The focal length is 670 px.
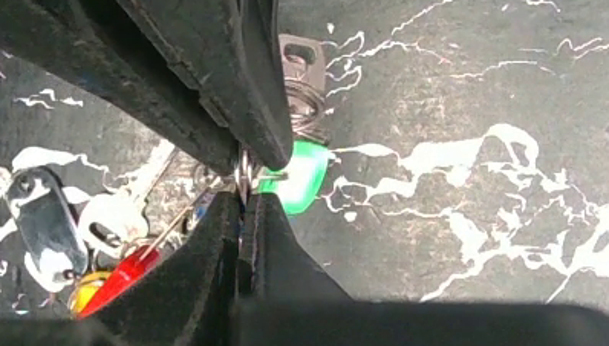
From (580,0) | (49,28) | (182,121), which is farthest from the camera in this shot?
(580,0)

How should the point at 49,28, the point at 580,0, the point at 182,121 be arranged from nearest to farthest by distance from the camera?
the point at 49,28 → the point at 182,121 → the point at 580,0

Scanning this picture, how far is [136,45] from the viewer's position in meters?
0.10

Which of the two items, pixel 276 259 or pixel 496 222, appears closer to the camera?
pixel 276 259

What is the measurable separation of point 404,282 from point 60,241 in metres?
0.14

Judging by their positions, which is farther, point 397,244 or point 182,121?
point 397,244

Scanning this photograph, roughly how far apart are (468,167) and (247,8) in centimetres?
15.3

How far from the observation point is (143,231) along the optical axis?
0.26 meters

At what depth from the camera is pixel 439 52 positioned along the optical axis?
9.79 inches

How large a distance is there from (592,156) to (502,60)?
4.9cm

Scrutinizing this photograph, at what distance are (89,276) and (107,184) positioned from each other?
37 mm

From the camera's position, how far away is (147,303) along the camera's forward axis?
83 millimetres

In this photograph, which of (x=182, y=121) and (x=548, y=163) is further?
(x=548, y=163)

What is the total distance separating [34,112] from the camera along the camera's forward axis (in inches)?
10.13

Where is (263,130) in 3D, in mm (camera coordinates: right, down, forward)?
(-8, -8, 127)

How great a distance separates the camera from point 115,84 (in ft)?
0.35

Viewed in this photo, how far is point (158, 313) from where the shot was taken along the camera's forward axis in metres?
0.08

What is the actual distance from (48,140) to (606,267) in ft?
0.72

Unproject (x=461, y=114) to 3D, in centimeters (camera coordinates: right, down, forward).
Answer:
(5.9, -2.2, 25.1)

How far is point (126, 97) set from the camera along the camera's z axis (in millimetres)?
110

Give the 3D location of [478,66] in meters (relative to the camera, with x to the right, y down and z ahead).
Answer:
(0.065, -0.040, 0.249)

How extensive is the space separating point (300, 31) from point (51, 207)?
120 mm

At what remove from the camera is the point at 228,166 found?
0.14m
